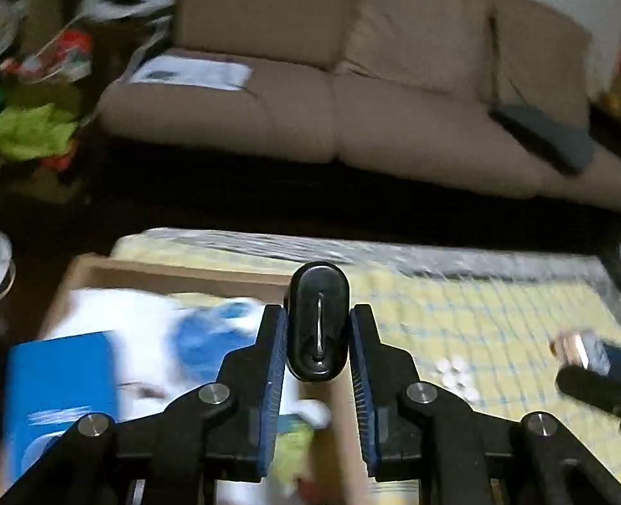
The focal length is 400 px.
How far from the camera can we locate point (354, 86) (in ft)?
3.723

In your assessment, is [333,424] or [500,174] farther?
[500,174]

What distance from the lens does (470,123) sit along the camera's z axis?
1077 millimetres

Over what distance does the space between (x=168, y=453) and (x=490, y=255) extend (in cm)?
60.2

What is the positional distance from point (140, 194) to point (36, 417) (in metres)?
0.957

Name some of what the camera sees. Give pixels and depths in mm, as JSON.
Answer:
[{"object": "cardboard box", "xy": [190, 273], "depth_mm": 336}, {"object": "black clip", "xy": [319, 330], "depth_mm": 117}]

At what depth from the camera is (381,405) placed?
0.270 ft

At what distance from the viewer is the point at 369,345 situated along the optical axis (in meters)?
0.102

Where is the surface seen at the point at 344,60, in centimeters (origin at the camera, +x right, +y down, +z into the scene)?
(11.3, -63.7, 121.1)

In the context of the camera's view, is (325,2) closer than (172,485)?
No

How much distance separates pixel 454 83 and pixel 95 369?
138.7 centimetres

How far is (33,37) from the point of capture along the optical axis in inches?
40.44

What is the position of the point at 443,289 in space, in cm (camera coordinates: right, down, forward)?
(17.3, 5.0, 50.0)

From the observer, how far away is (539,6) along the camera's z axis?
47.25 inches

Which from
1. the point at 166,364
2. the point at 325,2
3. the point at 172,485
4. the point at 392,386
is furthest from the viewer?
the point at 325,2

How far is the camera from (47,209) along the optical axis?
1.045 m

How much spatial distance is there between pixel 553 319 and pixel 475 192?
59.6cm

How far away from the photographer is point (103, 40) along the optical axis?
30.55 inches
